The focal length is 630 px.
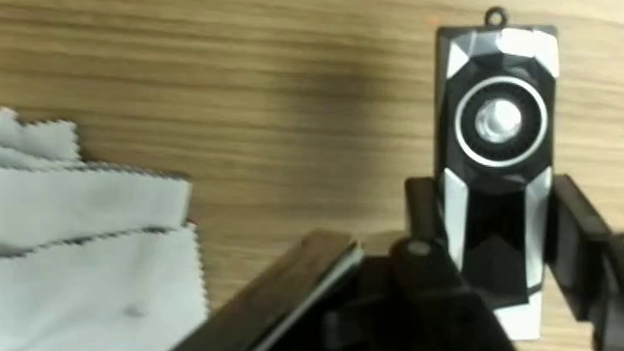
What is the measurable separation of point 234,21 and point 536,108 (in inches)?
4.91

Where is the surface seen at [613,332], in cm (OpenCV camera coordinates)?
(5.1, 2.7, 10.2)

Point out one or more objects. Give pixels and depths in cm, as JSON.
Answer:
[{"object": "folded pale-grey cloth", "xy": [67, 313], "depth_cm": 26.0}]

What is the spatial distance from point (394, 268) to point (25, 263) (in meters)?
0.183

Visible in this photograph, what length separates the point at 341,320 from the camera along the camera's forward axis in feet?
0.359

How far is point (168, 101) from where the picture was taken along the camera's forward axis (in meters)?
0.243

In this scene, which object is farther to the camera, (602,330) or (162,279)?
(162,279)

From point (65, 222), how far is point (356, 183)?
11.1 cm

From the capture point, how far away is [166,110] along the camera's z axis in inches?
9.61

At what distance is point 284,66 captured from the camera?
0.771 ft

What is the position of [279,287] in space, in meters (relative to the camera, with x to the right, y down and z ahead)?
(-0.005, 0.019, 0.111)

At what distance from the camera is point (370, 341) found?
11.9 cm

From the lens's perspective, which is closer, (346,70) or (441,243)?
(441,243)

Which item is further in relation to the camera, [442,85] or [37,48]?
[37,48]

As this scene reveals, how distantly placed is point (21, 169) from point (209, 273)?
0.260 feet

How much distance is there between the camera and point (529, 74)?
0.141m

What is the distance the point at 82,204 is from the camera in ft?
0.823

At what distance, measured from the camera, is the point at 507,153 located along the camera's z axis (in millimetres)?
146
